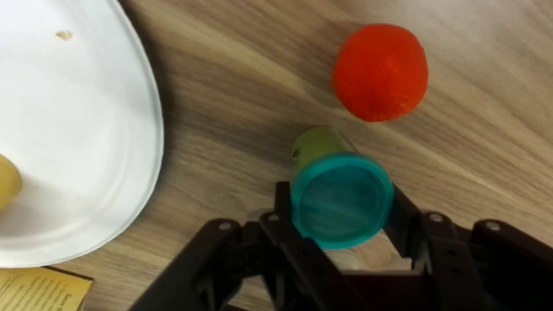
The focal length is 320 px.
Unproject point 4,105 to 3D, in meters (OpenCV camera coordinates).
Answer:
(-0.148, -0.028, 0.172)

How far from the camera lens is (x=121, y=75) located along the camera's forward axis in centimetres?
15.7

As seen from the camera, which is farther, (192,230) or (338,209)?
(192,230)

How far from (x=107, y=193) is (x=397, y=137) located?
0.176 meters

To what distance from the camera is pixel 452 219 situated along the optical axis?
0.225 metres

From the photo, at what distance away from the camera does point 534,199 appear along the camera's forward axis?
0.720 feet

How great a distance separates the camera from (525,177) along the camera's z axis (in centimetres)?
21.1

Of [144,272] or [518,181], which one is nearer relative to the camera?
[518,181]

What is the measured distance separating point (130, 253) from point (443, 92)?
0.759 ft

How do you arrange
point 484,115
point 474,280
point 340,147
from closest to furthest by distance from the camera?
point 474,280 → point 340,147 → point 484,115

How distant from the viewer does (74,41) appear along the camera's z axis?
157mm

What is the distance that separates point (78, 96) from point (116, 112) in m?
0.021

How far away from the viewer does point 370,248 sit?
0.770 feet

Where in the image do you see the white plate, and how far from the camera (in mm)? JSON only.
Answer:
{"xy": [77, 129], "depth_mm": 180}

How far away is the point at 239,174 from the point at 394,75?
11.1 cm

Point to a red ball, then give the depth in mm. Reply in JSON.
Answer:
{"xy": [380, 72], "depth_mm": 128}

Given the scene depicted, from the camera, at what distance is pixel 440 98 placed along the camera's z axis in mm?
182

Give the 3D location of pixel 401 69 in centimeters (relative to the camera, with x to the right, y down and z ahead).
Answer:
(5.0, -3.5, 12.8)

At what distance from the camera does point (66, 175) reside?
19.3 cm
